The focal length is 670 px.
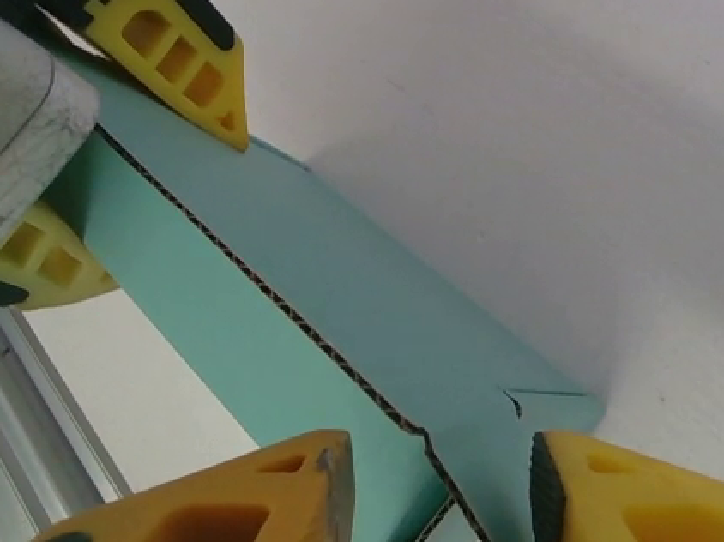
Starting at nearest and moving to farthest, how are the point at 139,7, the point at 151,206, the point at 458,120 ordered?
the point at 151,206 < the point at 139,7 < the point at 458,120

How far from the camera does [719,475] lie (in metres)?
0.187

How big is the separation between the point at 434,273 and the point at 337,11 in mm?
125

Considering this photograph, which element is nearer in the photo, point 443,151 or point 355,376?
point 355,376

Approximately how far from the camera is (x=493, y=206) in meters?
0.233

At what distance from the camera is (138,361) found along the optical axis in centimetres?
30.8

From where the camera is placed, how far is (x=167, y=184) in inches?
5.56

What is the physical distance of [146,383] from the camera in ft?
0.994

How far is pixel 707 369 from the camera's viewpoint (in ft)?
0.629

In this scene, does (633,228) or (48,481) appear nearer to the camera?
(633,228)

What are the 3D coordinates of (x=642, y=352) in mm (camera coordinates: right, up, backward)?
(87, -25, -202)

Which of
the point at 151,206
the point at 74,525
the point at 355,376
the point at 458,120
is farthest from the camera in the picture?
the point at 458,120

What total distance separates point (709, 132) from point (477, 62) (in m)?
0.087

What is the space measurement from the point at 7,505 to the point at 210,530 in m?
0.296

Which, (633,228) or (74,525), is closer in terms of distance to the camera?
(74,525)

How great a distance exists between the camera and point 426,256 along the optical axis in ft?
0.798

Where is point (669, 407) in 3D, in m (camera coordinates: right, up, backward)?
(0.093, -0.041, -0.196)

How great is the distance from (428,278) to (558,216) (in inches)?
1.92

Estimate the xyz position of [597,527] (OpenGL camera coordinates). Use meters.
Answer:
(0.023, -0.025, -0.066)

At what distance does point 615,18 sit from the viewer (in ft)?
0.715

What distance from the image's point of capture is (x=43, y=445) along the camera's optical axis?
324mm

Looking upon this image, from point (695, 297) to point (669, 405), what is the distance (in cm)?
3.4
